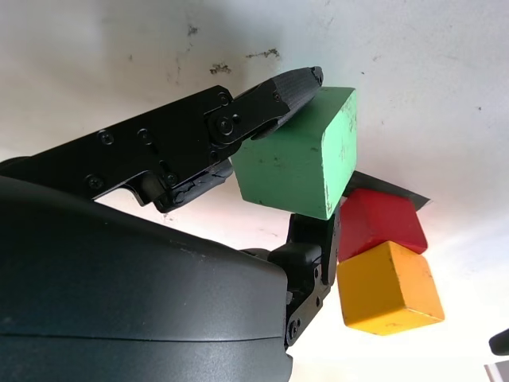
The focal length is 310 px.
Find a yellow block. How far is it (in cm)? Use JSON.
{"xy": [387, 290], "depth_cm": 19.5}
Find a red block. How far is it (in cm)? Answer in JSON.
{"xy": [377, 218], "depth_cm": 22.3}
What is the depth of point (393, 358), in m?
0.665
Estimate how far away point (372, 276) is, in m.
0.208
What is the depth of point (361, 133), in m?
0.205
